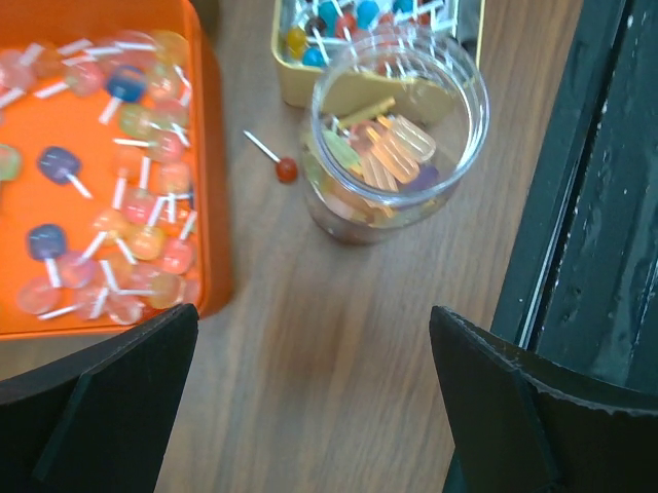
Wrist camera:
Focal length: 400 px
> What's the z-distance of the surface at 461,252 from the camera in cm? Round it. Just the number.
26
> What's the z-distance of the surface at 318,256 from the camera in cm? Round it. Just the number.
26
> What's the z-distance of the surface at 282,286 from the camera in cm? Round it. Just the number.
26
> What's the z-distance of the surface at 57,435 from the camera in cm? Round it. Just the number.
7
